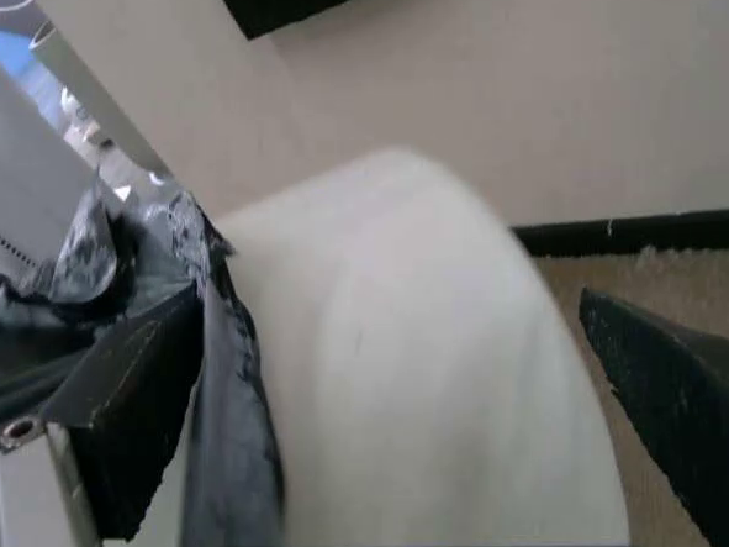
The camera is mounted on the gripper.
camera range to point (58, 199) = 119.1 cm.
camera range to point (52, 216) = 118.9 cm.
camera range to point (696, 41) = 38.3 cm.
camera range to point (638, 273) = 56.8 cm.
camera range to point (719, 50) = 38.3 cm.
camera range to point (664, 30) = 38.6 cm.
